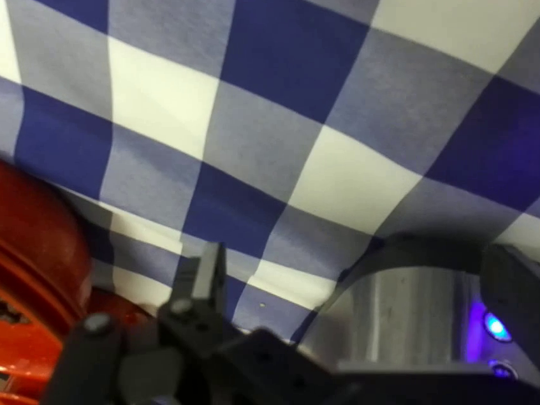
### Can the camera see the toaster right now? Answer in JSON.
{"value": true}

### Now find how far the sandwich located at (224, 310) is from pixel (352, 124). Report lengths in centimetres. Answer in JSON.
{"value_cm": null}

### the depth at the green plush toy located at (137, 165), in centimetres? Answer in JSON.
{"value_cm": null}

